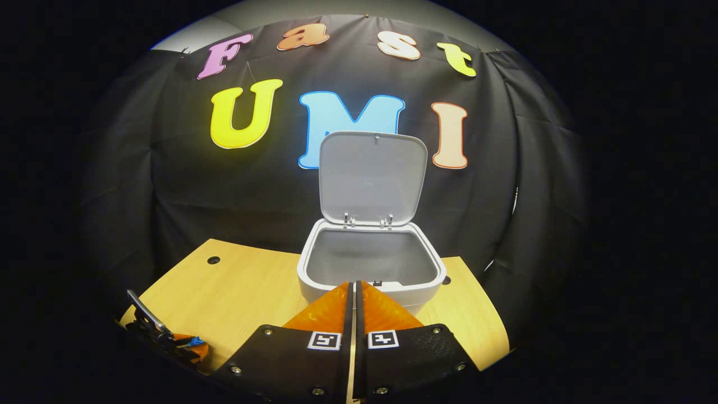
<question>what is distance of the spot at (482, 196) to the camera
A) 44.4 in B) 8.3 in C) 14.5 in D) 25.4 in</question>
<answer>D</answer>
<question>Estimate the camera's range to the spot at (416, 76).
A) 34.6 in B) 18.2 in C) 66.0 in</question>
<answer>B</answer>
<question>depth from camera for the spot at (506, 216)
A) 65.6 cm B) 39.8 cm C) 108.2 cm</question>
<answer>A</answer>
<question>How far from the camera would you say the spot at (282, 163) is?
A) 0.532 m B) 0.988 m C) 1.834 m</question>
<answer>A</answer>
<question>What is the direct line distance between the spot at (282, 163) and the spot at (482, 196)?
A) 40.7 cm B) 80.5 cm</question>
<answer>B</answer>
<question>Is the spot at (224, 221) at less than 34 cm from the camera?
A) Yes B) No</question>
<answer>B</answer>
